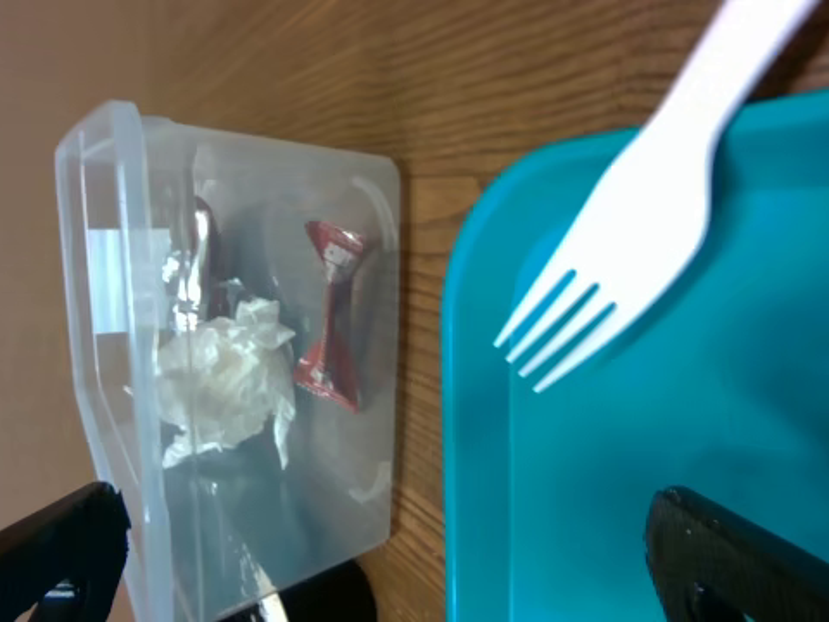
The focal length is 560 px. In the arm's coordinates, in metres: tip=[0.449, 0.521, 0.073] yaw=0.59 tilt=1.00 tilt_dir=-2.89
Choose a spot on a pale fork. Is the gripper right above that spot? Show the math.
Pale fork: pixel (629, 244)
Spot straight below the gripper: (645, 427)
Gap right in the image ≈ 0.006 m (as if seen from straight overhead; perspective puts the point's pixel left of the landing spot)
Gap up in the image ≈ 0.044 m
Image right, in the arm's axes = (cos(yaw), sin(yaw)) = (cos(0.59), sin(0.59)) = (0.831, 0.556)
Image up, in the arm's axes = (-sin(yaw), cos(yaw)) = (-0.556, 0.831)
Move = gap right × image right + gap up × image up = 0.006 × (0.831, 0.556) + 0.044 × (-0.556, 0.831) = (-0.019, 0.040) m
Goal = tip + move = (0.449, 0.521) + (-0.019, 0.040) = (0.430, 0.561) m
Length of the move = √((-0.019)² + 0.040²) = 0.044 m
Lined up (within 0.02 m)? 0.044 ≥ 0.02, so no
